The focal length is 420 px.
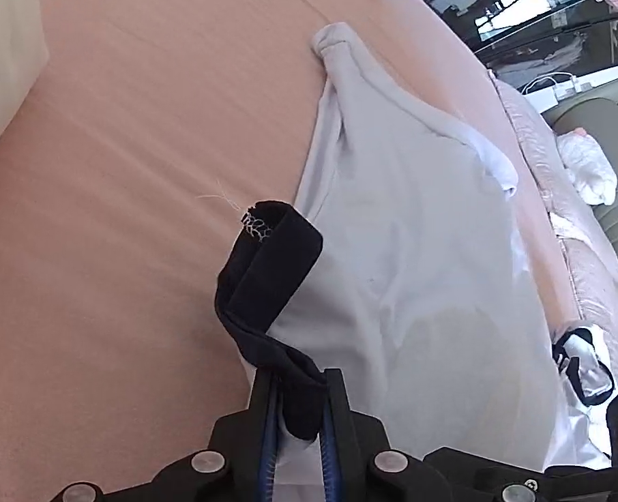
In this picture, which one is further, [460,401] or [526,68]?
[526,68]

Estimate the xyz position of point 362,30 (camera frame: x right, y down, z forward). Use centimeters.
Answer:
(7.0, -28.2, 48.1)

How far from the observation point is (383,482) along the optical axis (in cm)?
7.2

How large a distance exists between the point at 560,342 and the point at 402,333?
1.230ft

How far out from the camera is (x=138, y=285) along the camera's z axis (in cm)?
14.3

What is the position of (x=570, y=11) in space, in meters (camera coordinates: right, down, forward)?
(1.409, -1.302, 1.663)

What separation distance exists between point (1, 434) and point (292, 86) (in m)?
0.274

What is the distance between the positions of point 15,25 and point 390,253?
0.723 feet

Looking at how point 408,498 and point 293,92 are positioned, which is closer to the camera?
point 408,498

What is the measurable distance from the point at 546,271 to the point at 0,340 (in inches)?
27.51

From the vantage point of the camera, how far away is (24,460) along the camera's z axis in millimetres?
89

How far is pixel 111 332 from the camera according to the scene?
5.03 inches

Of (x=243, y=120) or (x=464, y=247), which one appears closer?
(x=243, y=120)

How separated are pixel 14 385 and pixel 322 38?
364 mm

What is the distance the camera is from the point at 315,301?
0.600 ft

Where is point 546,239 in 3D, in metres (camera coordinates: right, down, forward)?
(0.452, -0.027, 0.711)

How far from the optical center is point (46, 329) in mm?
112

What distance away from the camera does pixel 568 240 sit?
82.4 cm

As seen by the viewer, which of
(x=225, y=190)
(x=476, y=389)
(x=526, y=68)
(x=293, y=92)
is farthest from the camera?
(x=526, y=68)

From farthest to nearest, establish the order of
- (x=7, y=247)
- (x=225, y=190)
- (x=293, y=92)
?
(x=293, y=92) → (x=225, y=190) → (x=7, y=247)

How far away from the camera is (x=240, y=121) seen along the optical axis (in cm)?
22.8

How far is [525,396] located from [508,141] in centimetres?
78.6

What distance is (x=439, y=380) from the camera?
0.208 m
